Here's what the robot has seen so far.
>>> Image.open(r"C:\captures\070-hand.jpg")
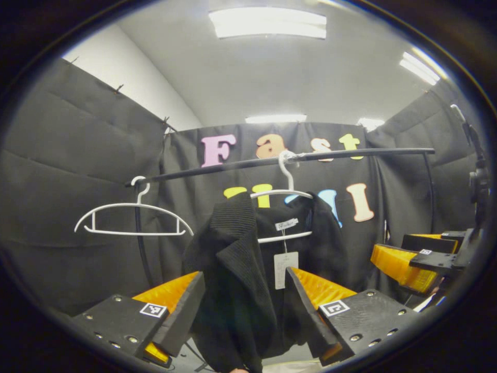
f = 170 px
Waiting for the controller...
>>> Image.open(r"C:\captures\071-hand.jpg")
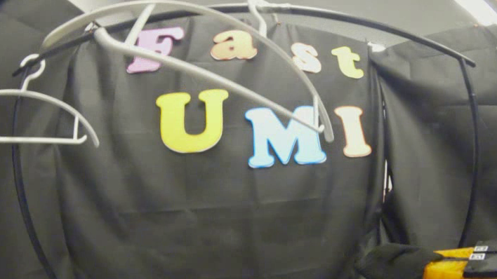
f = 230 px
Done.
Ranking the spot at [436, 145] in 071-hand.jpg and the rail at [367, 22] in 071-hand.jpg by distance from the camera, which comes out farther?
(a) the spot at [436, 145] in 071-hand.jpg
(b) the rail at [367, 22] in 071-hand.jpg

(a)

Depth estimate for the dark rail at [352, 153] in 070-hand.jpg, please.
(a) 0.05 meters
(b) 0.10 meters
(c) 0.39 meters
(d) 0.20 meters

(c)

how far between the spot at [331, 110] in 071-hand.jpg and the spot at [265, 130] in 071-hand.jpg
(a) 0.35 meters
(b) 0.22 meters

(a)

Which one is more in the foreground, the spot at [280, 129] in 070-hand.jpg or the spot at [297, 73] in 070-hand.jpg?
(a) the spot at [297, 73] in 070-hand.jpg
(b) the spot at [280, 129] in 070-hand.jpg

(b)

